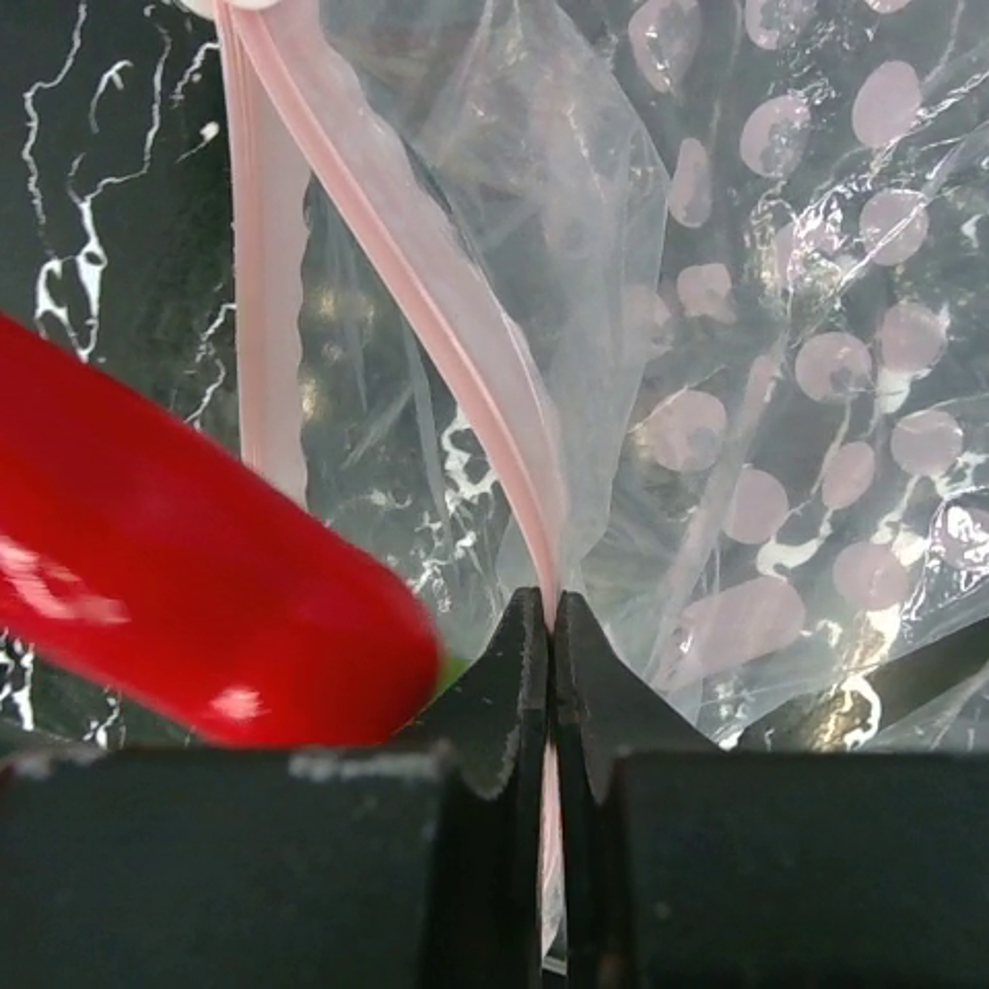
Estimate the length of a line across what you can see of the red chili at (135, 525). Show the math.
Real span ≈ 3.3 cm
Endpoints: (60, 662), (189, 429)
Apparent span = √((189 - 60)² + (662 - 429)²) = 266 px
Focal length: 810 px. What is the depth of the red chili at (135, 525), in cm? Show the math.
Distance = focal length × real span / apparent span = 810 × 3.3 / 266 = 10.0 cm
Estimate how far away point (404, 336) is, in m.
0.304
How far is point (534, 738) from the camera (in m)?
0.086
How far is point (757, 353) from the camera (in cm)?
30.0
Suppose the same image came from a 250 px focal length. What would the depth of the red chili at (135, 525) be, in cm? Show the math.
Distance = focal length × real span / apparent span = 250 × 3.3 / 266 = 3.1 cm
